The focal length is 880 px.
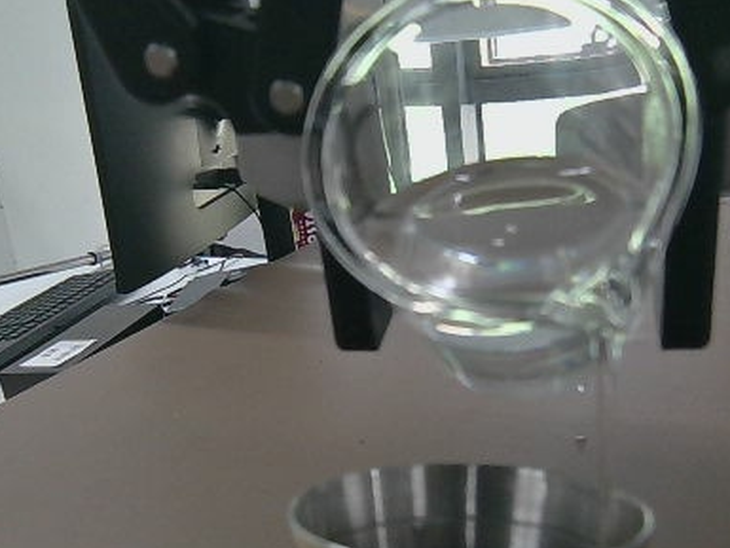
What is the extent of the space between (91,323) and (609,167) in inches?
42.09

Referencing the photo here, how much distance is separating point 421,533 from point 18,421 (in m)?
0.667

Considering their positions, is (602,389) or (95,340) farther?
(95,340)

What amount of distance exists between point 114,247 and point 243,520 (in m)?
0.482

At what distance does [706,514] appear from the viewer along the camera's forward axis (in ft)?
1.555

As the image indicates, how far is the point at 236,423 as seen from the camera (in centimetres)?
66.4

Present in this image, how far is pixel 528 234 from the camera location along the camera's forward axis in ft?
0.380

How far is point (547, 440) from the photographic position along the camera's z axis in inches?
22.84

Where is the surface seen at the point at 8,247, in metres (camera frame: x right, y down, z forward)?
(-0.929, -0.067, 2.334)

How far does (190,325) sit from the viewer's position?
0.915 m

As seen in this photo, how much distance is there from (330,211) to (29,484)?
0.554m

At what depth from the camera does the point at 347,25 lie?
0.393ft

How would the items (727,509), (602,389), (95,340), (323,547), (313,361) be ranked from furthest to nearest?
(95,340) > (313,361) > (602,389) > (727,509) > (323,547)

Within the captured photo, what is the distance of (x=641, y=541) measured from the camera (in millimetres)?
105

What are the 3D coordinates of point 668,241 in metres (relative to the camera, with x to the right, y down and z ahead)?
(0.044, -0.005, 0.129)

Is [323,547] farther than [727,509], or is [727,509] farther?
[727,509]

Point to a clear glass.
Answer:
(497, 175)

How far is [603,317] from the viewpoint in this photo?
0.115 m
